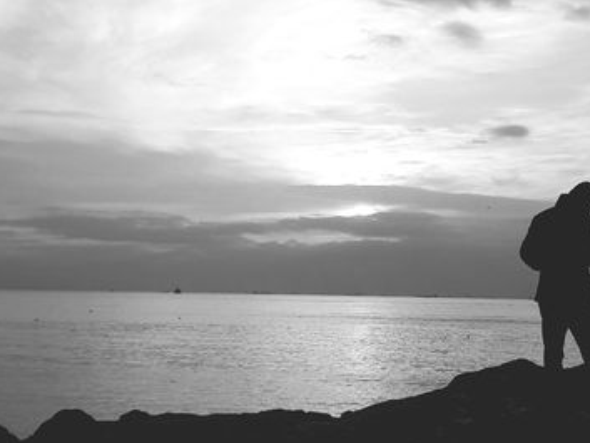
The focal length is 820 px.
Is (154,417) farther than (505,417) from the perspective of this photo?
Yes

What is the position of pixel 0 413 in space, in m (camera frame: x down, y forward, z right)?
(10.09, 45.00, -15.35)

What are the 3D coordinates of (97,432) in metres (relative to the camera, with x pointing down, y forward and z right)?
(2.47, 9.94, -2.30)

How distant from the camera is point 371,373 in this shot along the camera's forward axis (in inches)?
2564

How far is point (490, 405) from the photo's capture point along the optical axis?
30.3 feet

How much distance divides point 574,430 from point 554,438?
243 mm

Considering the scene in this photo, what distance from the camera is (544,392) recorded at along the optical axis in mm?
9372

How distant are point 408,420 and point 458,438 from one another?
76 centimetres

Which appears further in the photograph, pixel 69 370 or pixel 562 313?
pixel 69 370

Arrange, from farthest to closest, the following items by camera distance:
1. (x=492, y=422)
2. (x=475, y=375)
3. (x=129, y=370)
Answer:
(x=129, y=370), (x=475, y=375), (x=492, y=422)

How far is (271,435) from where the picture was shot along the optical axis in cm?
940

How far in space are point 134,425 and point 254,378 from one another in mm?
51988

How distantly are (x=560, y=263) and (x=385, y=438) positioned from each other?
3.44 m

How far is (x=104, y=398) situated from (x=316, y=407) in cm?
1337

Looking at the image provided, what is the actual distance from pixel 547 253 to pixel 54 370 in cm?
6144

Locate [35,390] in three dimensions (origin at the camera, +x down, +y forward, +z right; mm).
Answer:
(10860, 54917, -16559)

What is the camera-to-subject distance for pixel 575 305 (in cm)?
1040

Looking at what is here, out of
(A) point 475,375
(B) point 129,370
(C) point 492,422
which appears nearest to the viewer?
(C) point 492,422

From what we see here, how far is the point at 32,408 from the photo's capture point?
46847mm

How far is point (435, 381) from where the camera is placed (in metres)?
57.3

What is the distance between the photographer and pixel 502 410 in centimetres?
907

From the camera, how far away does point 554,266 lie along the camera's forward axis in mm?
10567
